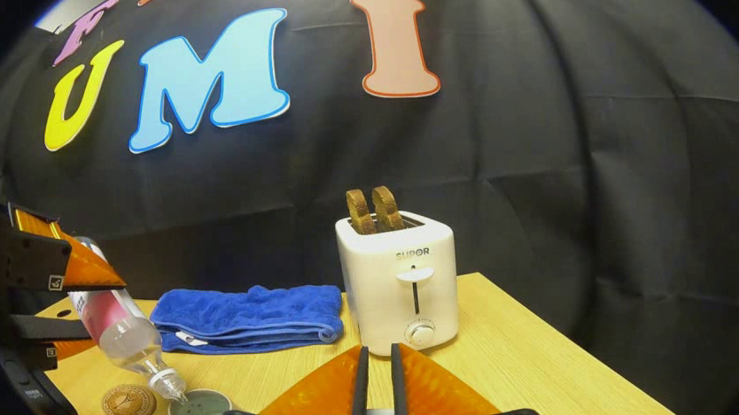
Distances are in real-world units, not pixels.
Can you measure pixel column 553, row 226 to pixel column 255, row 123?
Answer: 59.4cm
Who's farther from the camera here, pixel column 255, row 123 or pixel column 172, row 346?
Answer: Pixel column 255, row 123
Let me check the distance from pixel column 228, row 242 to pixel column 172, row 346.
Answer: 24.0cm
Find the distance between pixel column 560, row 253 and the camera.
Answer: 45.8cm
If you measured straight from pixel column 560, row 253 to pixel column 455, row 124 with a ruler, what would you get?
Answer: 35.7cm
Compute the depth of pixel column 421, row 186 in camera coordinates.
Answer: 52.1cm
